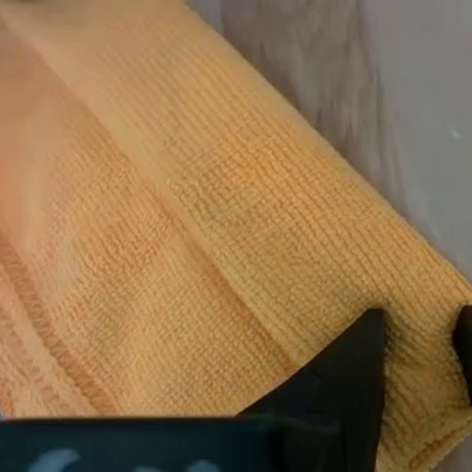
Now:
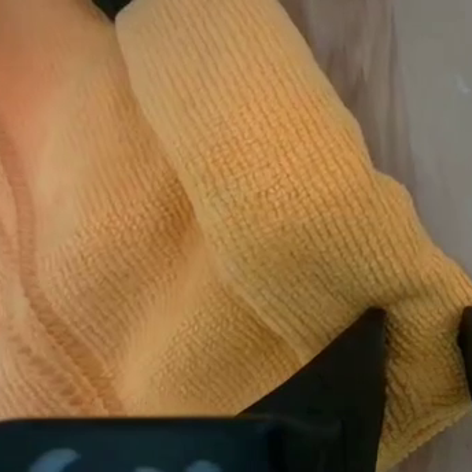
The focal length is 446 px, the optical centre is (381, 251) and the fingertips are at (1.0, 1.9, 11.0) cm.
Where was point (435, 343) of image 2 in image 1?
[440, 349]
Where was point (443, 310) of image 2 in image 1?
[444, 314]
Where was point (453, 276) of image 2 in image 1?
[450, 277]
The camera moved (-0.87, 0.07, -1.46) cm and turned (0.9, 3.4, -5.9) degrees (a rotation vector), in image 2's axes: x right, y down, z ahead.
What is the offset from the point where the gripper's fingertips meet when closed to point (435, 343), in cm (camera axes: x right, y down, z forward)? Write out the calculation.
Match in image 1: (440, 349)
Lens distortion: small
Without the rotation = (440, 349) rotated by (-0.9, -3.4, 5.9) degrees = (403, 360)
Shift in x = 403 − 435 = -32 px
Pixels from centre = 403 − 381 = 22 px
Depth = (focal length × move right − pixels from centre × move ahead) ÷ shift = (446 × (-0.87) − 22 × (-1.46)) ÷ (-32) = (-388.02 − (-32.12)) ÷ (-32) = -355.9 ÷ (-32) = 11.1 cm
Right of the camera = (x − centre x) × depth ÷ focal length = (435 − 381) × 11.1 ÷ 446 = 1.3 cm
Down from the camera = (y − centre y) × depth ÷ focal length = (343 − 251) × 11.1 ÷ 446 = 2.3 cm
From the fingertips = (right, down, depth) − fingertips = (1.3, 2.3, 11.1) − (1.0, 1.9, 11.0) = (0.3, 0.4, 0.1) cm
Between the fingers? yes
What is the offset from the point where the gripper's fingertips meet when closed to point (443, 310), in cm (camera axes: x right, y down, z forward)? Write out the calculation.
Match in image 1: (444, 314)
Lens distortion: small
Without the rotation = (444, 314) rotated by (-0.9, -3.4, 5.9) degrees = (410, 326)
Shift in x = 410 − 443 = -33 px
Pixels from centre = 410 − 381 = 29 px
Depth = (focal length × move right − pixels from centre × move ahead) ÷ shift = (446 × (-0.87) − 29 × (-1.46)) ÷ (-33) = (-388.02 − (-42.34)) ÷ (-33) = -345.68 ÷ (-33) = 10.5 cm
Right of the camera = (x − centre x) × depth ÷ focal length = (443 − 381) × 10.5 ÷ 446 = 1.5 cm
Down from the camera = (y − centre y) × depth ÷ focal length = (310 − 251) × 10.5 ÷ 446 = 1.4 cm
From the fingertips = (right, down, depth) − fingertips = (1.5, 1.4, 10.5) − (1.0, 1.9, 11.0) = (0.5, -0.5, -0.5) cm
Between the fingers? yes
